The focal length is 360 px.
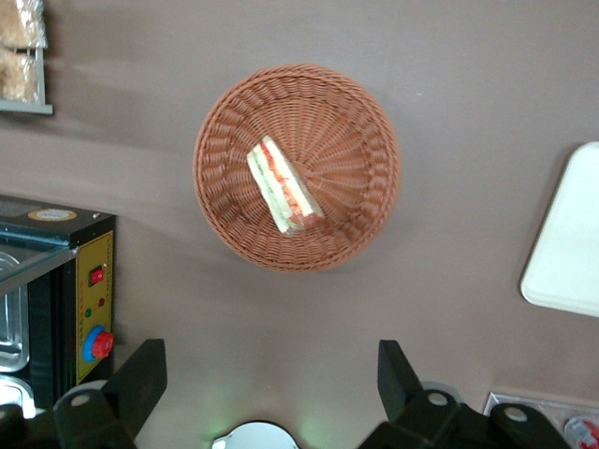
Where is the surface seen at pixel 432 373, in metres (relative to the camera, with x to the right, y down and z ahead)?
(0.235, 0.259, 0.648)

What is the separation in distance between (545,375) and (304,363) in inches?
16.82

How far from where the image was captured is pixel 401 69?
0.519m

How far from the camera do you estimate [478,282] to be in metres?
0.599

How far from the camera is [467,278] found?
1.964 feet

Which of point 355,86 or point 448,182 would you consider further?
point 448,182

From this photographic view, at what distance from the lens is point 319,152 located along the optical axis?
540 mm

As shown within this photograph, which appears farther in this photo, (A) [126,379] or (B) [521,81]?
(B) [521,81]

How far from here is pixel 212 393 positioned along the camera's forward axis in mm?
680

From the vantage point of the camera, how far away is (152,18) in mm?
515

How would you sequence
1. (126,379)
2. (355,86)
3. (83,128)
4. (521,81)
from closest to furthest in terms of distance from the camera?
(126,379)
(355,86)
(521,81)
(83,128)

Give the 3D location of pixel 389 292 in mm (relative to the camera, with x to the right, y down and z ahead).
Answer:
(148, 106, 611)

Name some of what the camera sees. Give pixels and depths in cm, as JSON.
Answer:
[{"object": "sandwich", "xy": [280, 186], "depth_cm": 48.3}, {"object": "cream tray", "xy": [571, 234], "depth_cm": 56.6}, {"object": "yellow panel", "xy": [89, 290], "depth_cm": 54.4}, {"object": "round reddish-brown basket", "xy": [352, 154], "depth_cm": 54.3}]

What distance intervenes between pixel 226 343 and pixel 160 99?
1.383ft

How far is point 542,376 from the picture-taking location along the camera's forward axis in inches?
25.23

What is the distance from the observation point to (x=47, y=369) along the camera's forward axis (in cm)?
52.7

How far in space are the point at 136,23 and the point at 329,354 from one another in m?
0.606

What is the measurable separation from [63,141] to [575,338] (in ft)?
2.970
